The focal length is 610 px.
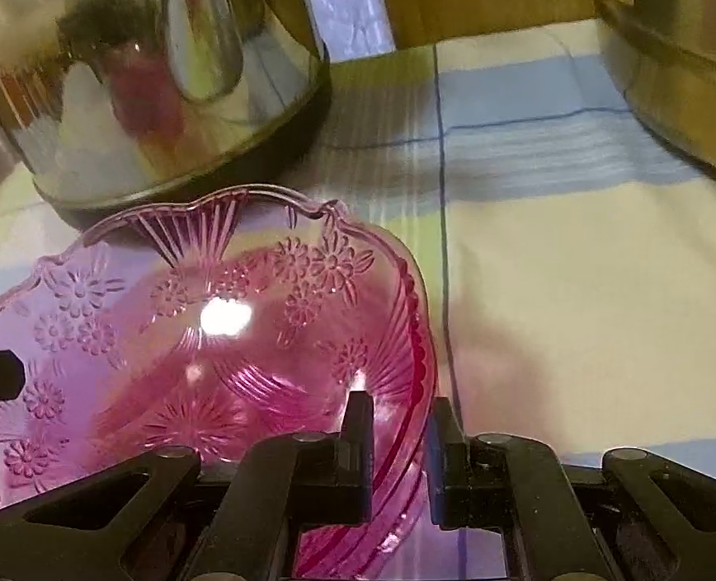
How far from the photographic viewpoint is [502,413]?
238 millimetres

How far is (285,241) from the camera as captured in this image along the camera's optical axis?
22.5 centimetres

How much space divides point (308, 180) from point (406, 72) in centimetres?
13.3

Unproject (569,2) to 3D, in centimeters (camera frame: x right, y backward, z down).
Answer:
(16.5, -42.9, -22.7)

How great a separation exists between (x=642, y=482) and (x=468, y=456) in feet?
0.097

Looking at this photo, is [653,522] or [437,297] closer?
[653,522]

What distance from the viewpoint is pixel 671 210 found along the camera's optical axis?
0.921ft

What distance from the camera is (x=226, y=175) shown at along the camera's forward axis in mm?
354

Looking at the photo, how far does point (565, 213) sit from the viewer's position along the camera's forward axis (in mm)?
301

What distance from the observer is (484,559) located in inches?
7.83

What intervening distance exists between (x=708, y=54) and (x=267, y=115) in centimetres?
24.4

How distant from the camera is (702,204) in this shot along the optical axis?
27.7 cm

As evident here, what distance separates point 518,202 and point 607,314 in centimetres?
8.9

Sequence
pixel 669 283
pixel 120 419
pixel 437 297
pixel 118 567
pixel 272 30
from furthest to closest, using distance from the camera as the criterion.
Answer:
1. pixel 272 30
2. pixel 437 297
3. pixel 669 283
4. pixel 120 419
5. pixel 118 567

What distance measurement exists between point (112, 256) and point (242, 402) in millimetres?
79

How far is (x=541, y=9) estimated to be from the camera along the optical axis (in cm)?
43.7

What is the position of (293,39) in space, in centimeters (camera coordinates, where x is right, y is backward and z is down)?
(-4.1, -35.6, -15.3)

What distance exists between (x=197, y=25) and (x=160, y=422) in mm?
180

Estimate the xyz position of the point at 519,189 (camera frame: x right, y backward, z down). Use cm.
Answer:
(8.7, -32.3, -5.5)

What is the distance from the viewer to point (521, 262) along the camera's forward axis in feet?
0.945

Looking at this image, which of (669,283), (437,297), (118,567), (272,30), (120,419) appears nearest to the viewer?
(118,567)

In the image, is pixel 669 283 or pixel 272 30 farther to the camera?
pixel 272 30

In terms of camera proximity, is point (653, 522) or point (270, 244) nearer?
point (653, 522)
